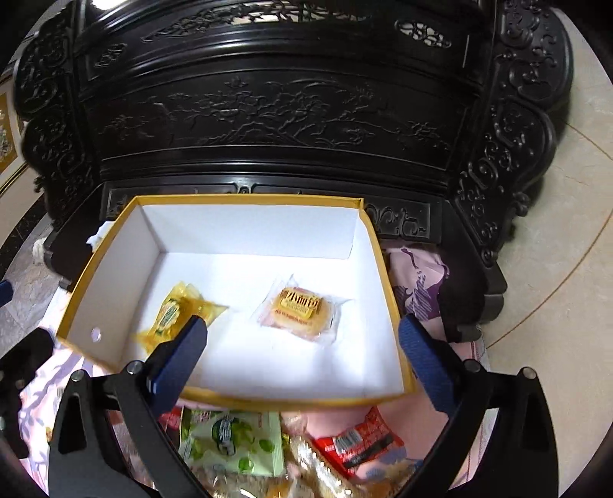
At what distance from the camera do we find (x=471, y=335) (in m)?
0.246

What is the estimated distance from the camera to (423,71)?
19.4 cm

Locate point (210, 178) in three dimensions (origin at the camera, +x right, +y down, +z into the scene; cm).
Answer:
(-14.1, -10.8, 32.3)

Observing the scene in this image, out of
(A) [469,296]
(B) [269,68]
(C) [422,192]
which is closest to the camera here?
(B) [269,68]

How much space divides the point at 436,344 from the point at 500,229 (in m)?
0.216

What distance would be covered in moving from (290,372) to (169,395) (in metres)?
0.204

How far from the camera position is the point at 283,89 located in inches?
9.15

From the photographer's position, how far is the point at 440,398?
6.2 centimetres

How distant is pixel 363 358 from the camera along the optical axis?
0.835ft

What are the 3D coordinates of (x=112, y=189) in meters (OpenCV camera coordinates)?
(-0.360, -0.114, 0.321)

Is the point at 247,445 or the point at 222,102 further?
the point at 222,102

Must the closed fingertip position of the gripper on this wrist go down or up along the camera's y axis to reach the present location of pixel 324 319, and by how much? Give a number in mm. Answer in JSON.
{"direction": "down", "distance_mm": 44}

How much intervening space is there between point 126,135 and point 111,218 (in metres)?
0.159

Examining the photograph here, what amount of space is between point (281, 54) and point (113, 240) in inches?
11.88

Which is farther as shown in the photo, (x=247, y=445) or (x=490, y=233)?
(x=490, y=233)

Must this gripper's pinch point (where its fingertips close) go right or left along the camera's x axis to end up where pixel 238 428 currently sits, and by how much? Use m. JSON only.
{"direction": "left", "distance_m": 0.066}

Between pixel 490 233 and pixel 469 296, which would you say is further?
pixel 469 296

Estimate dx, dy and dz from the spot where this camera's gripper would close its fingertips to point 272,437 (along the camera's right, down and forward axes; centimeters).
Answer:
(-3.2, 14.6, 4.6)

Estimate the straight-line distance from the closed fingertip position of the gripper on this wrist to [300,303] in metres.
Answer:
0.136

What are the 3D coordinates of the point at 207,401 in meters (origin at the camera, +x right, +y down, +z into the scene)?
(-0.064, 0.099, 0.122)

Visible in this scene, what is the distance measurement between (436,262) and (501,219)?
18.5 cm

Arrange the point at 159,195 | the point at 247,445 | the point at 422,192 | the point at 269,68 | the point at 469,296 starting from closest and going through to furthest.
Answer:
1. the point at 247,445
2. the point at 269,68
3. the point at 469,296
4. the point at 159,195
5. the point at 422,192

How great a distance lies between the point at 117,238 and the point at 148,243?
3.02 inches

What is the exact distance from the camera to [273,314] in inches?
10.49

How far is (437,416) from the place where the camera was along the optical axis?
200mm

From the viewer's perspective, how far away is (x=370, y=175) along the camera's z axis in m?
0.313

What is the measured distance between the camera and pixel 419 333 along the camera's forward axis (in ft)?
0.290
